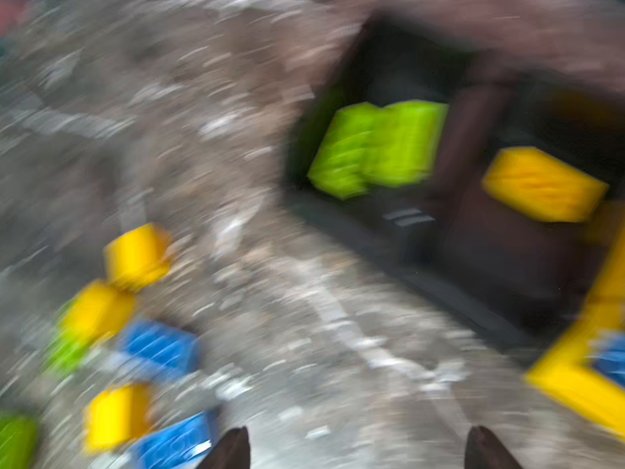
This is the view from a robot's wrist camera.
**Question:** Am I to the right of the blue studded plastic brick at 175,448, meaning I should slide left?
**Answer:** Yes.

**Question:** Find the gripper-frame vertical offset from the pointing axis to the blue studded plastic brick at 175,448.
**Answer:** Down: 6.9 inches.

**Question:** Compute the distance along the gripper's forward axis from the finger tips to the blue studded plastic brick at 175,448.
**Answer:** Roughly 4.8 inches.

